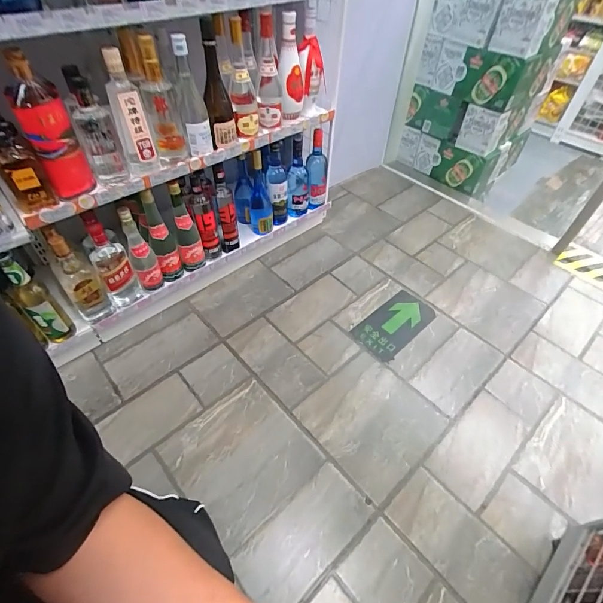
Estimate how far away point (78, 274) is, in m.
0.841
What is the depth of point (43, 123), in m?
0.655
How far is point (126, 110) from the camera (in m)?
0.737
